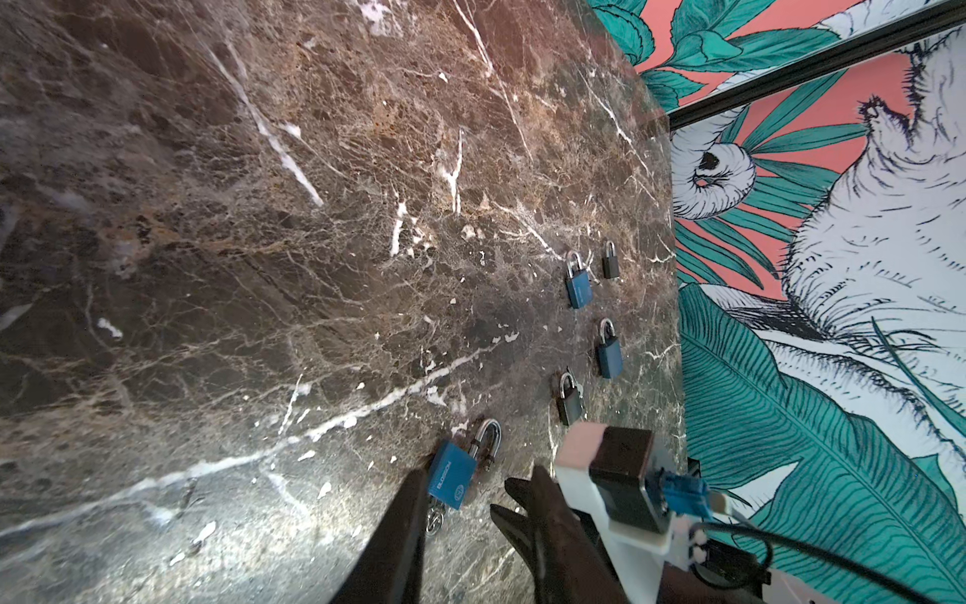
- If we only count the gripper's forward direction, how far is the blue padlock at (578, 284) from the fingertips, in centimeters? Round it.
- 29 cm
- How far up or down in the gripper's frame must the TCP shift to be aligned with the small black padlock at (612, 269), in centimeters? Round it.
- down by 10 cm
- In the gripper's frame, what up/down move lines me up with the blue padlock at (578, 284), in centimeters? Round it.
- down by 8 cm
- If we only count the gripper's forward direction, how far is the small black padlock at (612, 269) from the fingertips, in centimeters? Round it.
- 37 cm
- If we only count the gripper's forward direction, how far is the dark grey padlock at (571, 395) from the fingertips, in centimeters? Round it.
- 22 cm
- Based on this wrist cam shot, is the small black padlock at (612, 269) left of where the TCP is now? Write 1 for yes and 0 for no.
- 0
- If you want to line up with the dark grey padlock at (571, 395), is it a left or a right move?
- right
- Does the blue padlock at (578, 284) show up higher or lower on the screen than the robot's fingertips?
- higher
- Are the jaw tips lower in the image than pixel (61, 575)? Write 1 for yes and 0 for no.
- 0
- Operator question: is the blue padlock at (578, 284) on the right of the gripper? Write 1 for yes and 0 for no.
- 1
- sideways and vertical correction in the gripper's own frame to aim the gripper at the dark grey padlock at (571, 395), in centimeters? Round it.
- right by 11 cm; down by 17 cm
